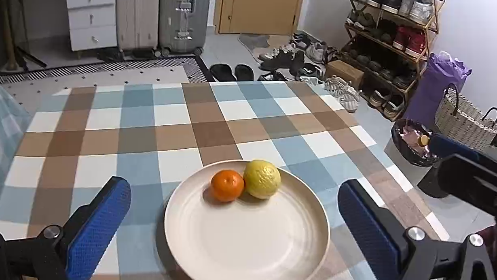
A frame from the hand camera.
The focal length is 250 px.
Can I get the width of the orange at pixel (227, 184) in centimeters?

around 4.2 centimetres

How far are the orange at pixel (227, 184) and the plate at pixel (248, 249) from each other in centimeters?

around 8.4 centimetres

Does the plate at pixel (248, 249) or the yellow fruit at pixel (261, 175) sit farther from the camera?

the yellow fruit

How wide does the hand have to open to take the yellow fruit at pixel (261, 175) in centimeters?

around 4.7 centimetres

